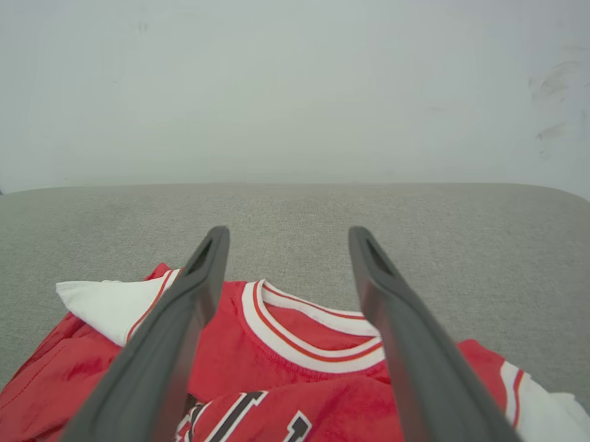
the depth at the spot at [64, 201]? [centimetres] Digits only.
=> 50.7
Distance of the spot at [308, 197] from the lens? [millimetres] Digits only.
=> 444
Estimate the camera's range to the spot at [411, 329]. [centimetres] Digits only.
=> 7.1
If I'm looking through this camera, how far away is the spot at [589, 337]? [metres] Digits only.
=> 0.236
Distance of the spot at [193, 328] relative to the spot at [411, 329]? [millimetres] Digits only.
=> 53
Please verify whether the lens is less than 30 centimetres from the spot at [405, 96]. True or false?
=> false
